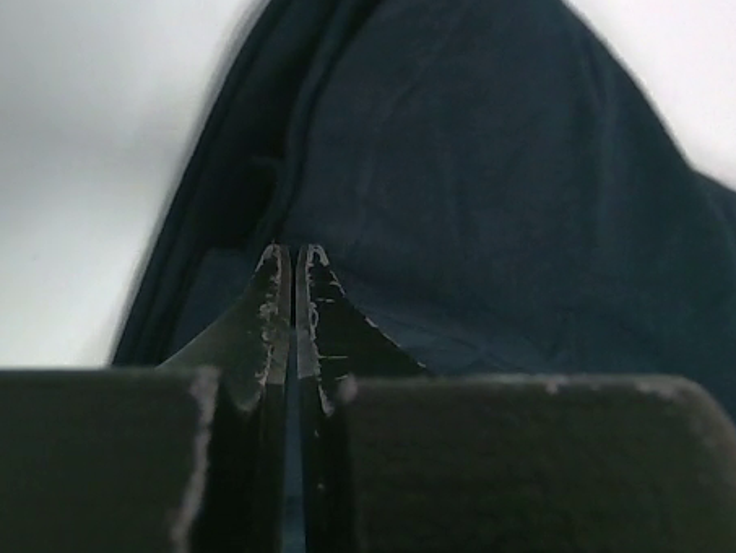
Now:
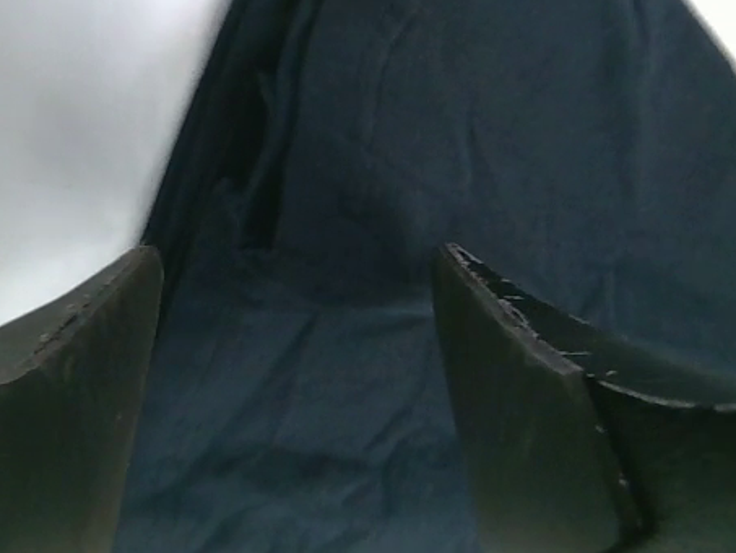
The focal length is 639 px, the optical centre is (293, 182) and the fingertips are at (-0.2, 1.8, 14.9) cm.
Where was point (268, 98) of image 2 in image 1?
[275, 165]
